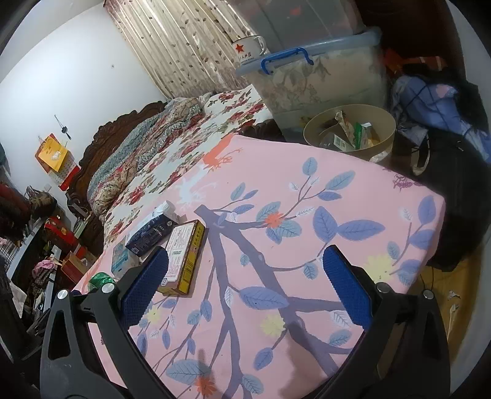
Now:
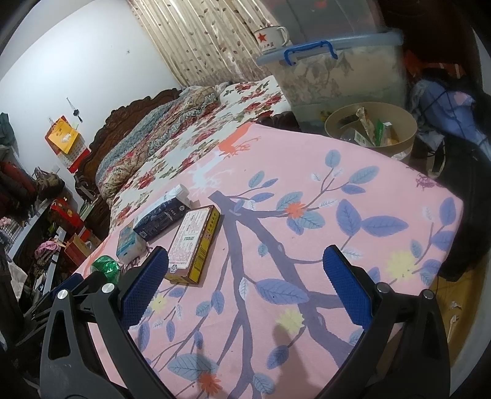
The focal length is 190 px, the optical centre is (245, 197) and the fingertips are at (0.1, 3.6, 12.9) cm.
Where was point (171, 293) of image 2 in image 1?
[164, 304]
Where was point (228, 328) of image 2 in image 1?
[217, 334]
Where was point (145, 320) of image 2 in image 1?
[142, 331]
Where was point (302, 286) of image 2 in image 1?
[282, 292]
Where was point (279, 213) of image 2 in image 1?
[258, 224]
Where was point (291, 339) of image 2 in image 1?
[274, 342]
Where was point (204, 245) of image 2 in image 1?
[191, 258]
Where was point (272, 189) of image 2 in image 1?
[253, 201]
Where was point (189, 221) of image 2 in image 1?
[176, 236]
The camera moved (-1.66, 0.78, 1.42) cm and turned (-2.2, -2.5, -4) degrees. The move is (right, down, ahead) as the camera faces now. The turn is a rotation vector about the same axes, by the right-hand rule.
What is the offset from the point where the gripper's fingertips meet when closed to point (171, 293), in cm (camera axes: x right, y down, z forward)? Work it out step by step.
Same point in image 1: (164, 304)
Lens distortion: too large to triangulate
Depth ≈ 22.6 cm
Right of the camera ≈ -10.3 cm
Down from the camera ≈ 13.4 cm
From the fingertips = (right, down, depth) - fingertips = (-10.3, 13.4, 22.6) - (0.1, 3.6, 12.9) = (-10.4, 9.8, 9.7) cm
Between the fingers? no
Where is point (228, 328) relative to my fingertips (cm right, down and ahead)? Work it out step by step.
Same point in image 1: (217, 334)
Lens distortion: too large to triangulate
Depth ≈ 16.2 cm
Right of the camera ≈ -1.7 cm
Down from the camera ≈ 13.7 cm
From the fingertips = (right, down, depth) - fingertips = (-1.7, 13.7, 16.2) - (0.1, 3.6, 12.9) = (-1.8, 10.1, 3.3) cm
Between the fingers? no
